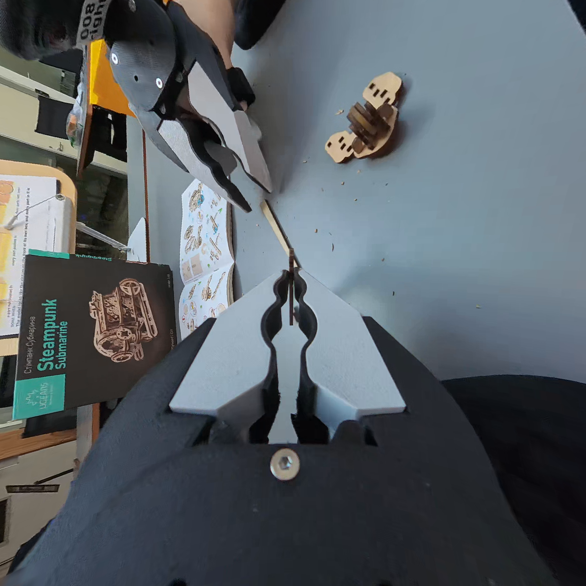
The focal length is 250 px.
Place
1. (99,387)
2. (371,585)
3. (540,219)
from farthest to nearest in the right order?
1. (99,387)
2. (540,219)
3. (371,585)

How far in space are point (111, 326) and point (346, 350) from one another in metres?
0.369

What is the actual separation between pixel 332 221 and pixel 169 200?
0.376m

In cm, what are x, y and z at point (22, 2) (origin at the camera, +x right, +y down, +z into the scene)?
(-13.2, -14.1, 12.0)

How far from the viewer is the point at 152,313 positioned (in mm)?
378

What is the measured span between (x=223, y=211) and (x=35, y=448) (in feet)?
9.064

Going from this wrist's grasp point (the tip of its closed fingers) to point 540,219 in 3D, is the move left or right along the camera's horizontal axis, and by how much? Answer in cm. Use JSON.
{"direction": "right", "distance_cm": 10.8}

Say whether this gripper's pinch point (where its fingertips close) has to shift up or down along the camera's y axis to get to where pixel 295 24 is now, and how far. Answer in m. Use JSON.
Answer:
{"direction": "up", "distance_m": 0.230}

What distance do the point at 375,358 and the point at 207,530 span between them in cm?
5.8

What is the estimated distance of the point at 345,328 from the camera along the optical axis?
90 mm

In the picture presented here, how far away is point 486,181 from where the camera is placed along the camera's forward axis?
0.121 m

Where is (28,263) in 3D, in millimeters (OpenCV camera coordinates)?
(-319, -35, 296)

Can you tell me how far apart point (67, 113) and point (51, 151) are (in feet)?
6.573

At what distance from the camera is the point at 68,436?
1985 millimetres

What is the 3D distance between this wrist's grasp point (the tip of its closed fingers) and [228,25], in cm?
24.3

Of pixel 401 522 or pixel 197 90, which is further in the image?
pixel 197 90

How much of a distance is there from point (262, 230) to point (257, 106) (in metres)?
0.136

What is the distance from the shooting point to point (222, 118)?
19.5cm

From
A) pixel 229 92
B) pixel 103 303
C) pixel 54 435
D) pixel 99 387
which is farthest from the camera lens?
pixel 54 435

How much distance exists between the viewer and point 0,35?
128mm

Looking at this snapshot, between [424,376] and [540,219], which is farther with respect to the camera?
[540,219]

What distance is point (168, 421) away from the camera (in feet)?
0.203

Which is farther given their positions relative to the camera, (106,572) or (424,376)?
(424,376)

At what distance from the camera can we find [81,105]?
1980 millimetres

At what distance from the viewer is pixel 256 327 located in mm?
91

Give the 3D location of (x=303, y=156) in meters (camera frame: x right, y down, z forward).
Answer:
(0.009, -0.117, 0.210)

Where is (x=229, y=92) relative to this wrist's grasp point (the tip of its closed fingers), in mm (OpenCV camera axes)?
(-47, -136, 32)
